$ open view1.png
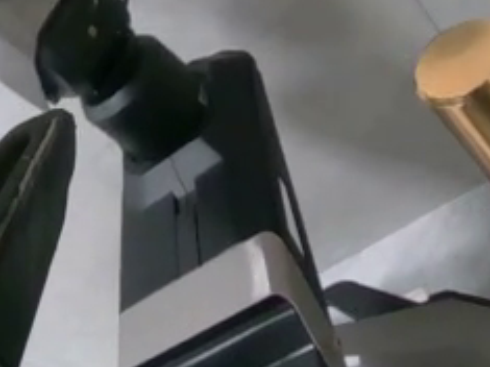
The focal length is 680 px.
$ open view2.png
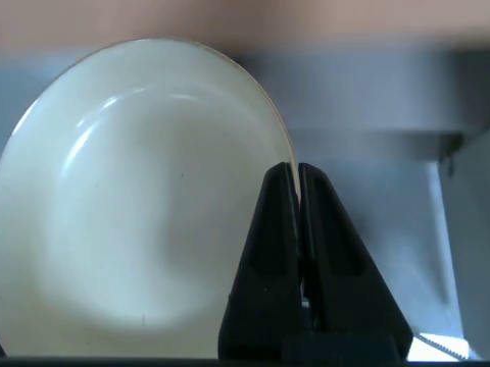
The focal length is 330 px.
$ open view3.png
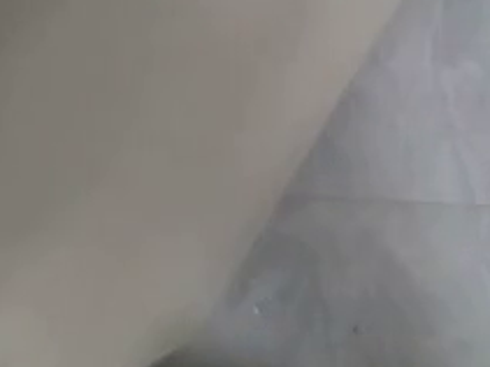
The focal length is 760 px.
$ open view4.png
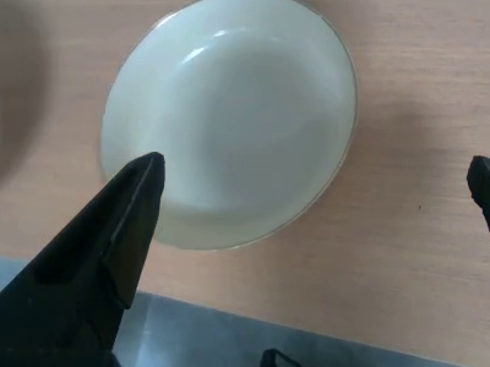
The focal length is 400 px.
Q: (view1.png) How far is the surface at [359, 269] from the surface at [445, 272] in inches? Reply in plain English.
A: 5.7in or so.
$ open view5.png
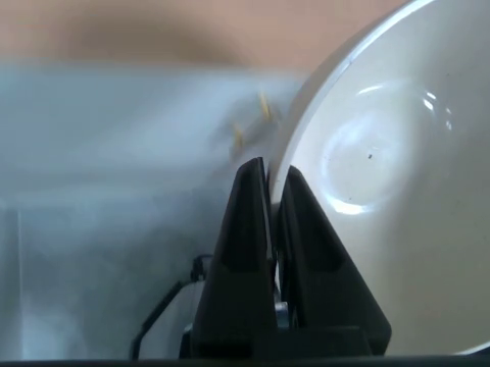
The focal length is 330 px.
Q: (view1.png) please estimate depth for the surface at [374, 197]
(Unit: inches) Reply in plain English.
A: Roughly 36.0in from the viewpoint.
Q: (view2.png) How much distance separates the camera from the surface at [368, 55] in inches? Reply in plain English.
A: It's about 20.3in away.
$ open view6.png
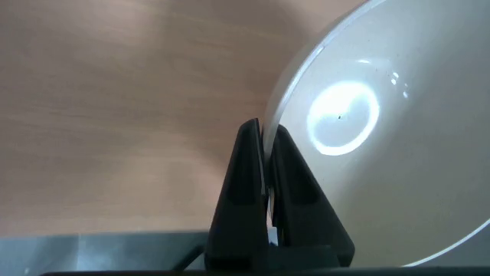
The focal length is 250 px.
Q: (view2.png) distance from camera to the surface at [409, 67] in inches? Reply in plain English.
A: Depth: 19.3in.
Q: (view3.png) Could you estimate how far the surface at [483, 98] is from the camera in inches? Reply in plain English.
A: 27.1in or so.
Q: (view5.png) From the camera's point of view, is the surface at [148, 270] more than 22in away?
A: yes
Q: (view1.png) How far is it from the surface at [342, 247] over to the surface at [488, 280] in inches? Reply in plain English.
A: Straight line: 8.8in.
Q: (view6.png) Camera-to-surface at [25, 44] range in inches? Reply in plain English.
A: The camera is 4.8in from the surface at [25, 44].
